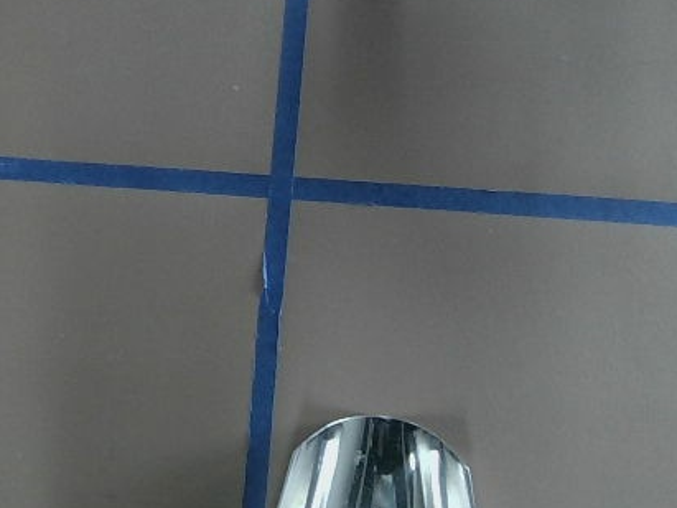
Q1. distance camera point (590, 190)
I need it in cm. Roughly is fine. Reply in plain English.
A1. Looking through the camera, point (590, 190) is about 32cm away.

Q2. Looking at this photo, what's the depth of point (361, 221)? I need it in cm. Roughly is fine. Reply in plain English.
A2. Point (361, 221) is at a depth of 33cm.

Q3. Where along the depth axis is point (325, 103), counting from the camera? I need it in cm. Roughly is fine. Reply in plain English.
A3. From where the picture was taken, point (325, 103) is about 33cm away.

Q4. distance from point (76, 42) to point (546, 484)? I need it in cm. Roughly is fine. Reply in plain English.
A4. The actual distance between point (76, 42) and point (546, 484) is close to 28cm.

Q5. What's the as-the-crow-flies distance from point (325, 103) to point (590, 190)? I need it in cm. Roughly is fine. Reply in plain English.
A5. Between point (325, 103) and point (590, 190), the distance is 12cm.

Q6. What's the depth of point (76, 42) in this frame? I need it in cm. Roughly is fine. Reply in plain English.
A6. The distance between the lens and point (76, 42) is 34cm.

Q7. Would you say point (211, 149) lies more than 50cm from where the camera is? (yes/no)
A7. No.

